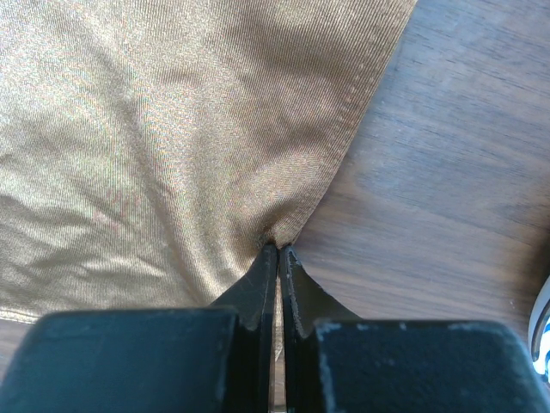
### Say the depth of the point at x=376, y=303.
16.7 centimetres.

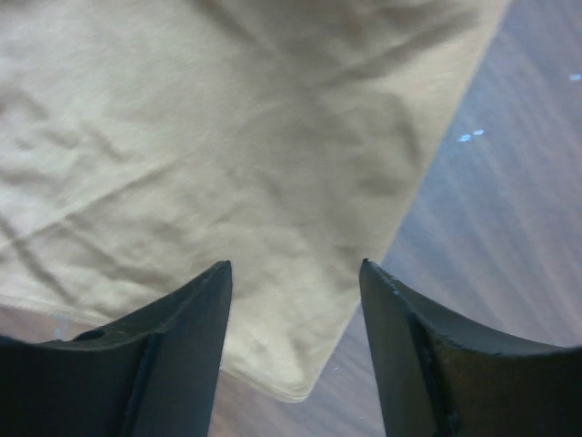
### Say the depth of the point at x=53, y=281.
23.0 centimetres.

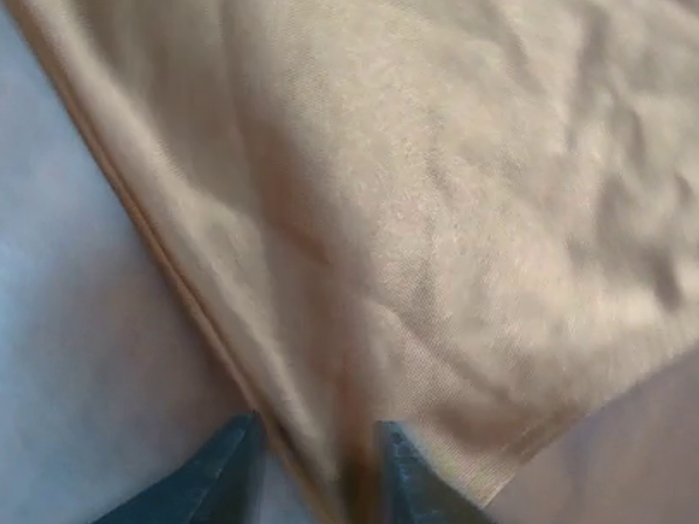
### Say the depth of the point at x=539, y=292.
17.2 centimetres.

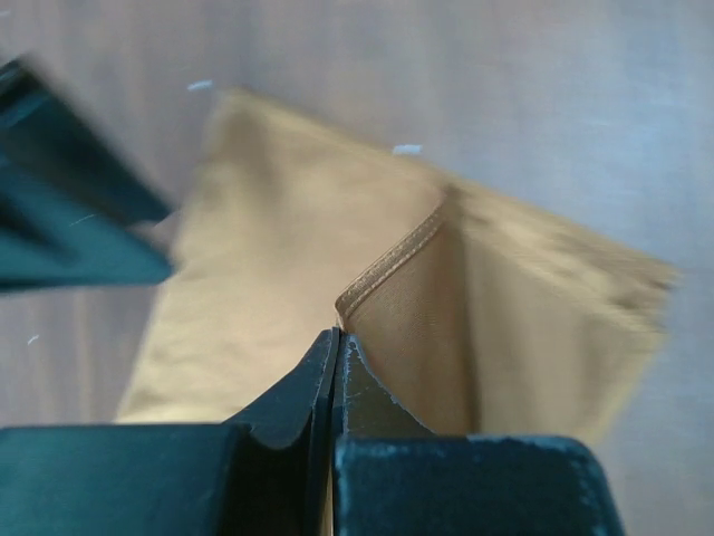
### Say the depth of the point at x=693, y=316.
17.3 centimetres.

